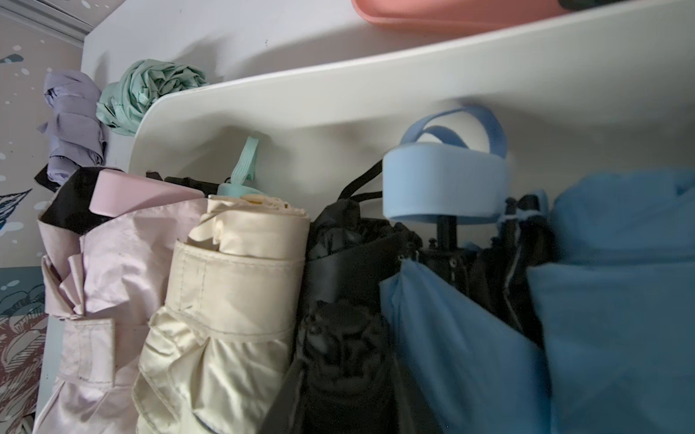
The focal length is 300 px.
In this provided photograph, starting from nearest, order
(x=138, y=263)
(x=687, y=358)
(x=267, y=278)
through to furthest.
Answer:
(x=687, y=358)
(x=267, y=278)
(x=138, y=263)

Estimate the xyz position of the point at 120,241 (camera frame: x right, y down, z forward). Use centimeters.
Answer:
(-11.9, 1.2, 15.7)

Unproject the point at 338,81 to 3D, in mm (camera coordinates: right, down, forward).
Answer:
(-4, -56, 130)

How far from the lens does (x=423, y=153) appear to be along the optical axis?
0.103 m

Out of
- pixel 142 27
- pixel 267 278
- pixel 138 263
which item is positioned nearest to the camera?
pixel 267 278

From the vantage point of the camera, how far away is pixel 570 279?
3.39 inches

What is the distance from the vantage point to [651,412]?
74mm

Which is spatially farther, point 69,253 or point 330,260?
point 69,253

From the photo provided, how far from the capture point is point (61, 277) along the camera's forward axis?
17.3 centimetres

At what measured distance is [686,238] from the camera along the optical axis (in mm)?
76

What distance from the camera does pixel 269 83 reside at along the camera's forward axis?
146mm

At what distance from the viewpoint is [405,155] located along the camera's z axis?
106 mm

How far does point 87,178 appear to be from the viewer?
0.183 metres

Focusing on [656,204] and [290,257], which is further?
[290,257]

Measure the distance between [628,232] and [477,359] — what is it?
5.5 cm

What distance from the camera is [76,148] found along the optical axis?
0.434 meters

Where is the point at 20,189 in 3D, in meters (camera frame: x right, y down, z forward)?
(-0.637, -0.050, 0.577)

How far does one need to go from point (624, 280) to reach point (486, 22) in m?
0.140

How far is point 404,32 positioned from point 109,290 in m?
0.221

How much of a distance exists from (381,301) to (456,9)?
0.159m

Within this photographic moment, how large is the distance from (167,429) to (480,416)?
136 millimetres

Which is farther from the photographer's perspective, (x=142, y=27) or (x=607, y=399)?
(x=142, y=27)

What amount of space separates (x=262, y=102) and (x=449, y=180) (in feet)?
0.404
